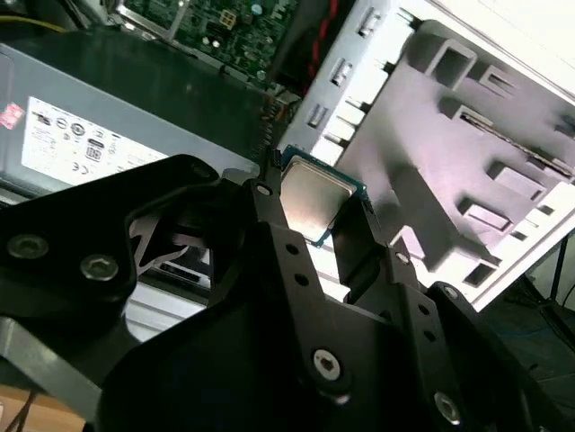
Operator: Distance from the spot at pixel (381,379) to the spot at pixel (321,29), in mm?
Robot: 142 millimeters
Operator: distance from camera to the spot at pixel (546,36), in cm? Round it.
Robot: 30 centimeters
